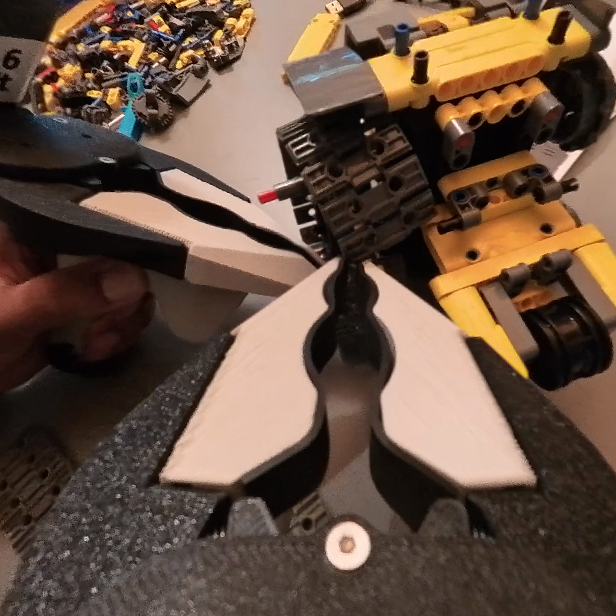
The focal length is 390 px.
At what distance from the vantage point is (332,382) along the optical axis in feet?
0.681

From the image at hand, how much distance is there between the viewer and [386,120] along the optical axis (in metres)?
0.130

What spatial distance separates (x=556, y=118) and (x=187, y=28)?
381mm

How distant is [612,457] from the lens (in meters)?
0.162

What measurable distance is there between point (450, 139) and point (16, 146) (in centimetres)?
15.6

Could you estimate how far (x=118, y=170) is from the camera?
0.176 metres

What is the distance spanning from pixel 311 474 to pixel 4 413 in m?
0.242

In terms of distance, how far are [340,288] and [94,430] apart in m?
0.176

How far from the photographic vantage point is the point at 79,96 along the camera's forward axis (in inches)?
13.99

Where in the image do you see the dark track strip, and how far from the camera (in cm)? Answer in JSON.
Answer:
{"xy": [366, 199], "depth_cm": 13.2}

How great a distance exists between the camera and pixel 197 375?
3.47 inches

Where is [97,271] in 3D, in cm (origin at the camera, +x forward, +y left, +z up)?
(16.6, 8.2, 1.5)

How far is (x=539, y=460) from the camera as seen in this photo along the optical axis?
63 millimetres

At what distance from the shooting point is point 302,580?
50 millimetres

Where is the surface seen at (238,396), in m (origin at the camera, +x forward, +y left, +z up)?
(0.082, 0.013, -0.018)
